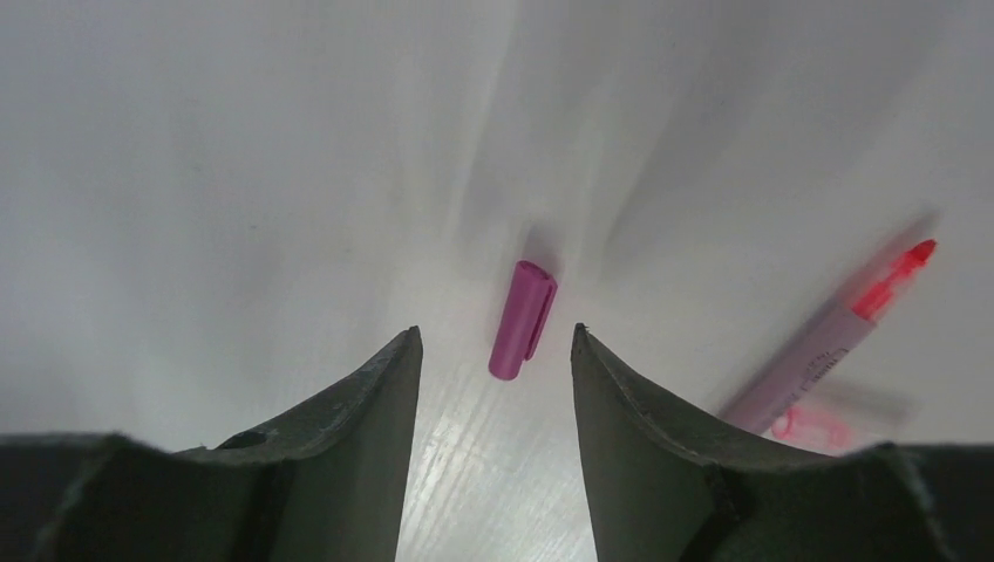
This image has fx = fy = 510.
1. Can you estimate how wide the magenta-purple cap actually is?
1.5 cm
